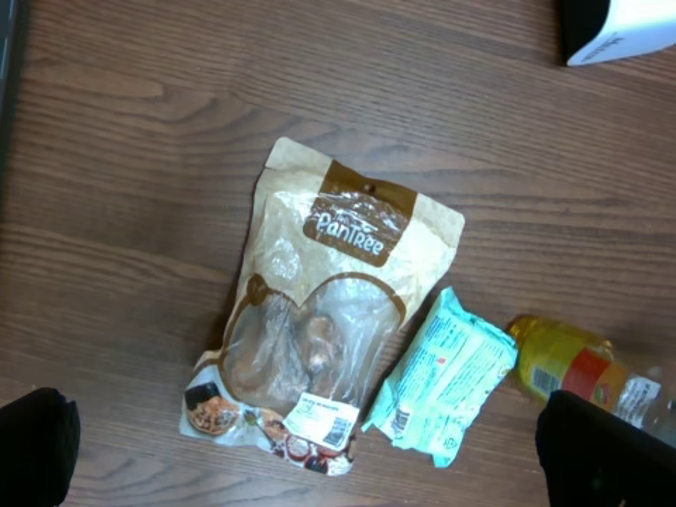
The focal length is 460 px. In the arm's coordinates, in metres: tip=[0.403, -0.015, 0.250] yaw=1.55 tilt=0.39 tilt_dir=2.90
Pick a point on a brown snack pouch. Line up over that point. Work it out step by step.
Brown snack pouch: pixel (354, 240)
Going straight down, the gripper lands at: (262, 277)
Error right in the image ≈ 0.066 m
Error up in the image ≈ 0.025 m
Image right, in the arm's axes = (cos(yaw), sin(yaw)) = (cos(1.55), sin(1.55)) = (0.021, 1.000)
Image up, in the arm's axes = (-sin(yaw), cos(yaw)) = (-1.000, 0.021)
Move = error right × image right + error up × image up = 0.066 × (0.021, 1.000) + 0.025 × (-1.000, 0.021) = (-0.024, 0.067) m
Goal = tip + move = (0.403, -0.015) + (-0.024, 0.067) = (0.379, 0.052) m
Distance to move = √((-0.024)² + 0.067²) = 0.071 m
Lined up before the move (within 0.02 m)? 0.071 ≥ 0.02, so no
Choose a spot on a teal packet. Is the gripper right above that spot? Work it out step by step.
Teal packet: pixel (457, 361)
Going straight down, the gripper lands at: (262, 277)
Error right in the image ≈ 0.143 m
Error up in the image ≈ -0.062 m
Image right, in the arm's axes = (cos(yaw), sin(yaw)) = (cos(1.55), sin(1.55)) = (0.021, 1.000)
Image up, in the arm's axes = (-sin(yaw), cos(yaw)) = (-1.000, 0.021)
Move = error right × image right + error up × image up = 0.143 × (0.021, 1.000) + (-0.062) × (-1.000, 0.021) = (0.065, 0.142) m
Goal = tip + move = (0.403, -0.015) + (0.065, 0.142) = (0.468, 0.127) m
Distance to move = √(0.065² + 0.142²) = 0.156 m
Lined up (within 0.02 m)? 0.156 ≥ 0.02, so no
